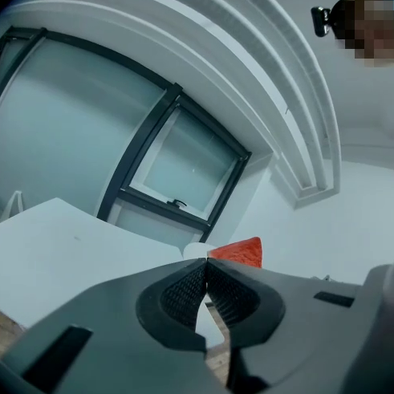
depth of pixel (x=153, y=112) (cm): 72
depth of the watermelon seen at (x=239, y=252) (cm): 13
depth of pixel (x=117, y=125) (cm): 71
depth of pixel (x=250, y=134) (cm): 90
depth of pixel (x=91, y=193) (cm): 74
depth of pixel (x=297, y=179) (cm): 130
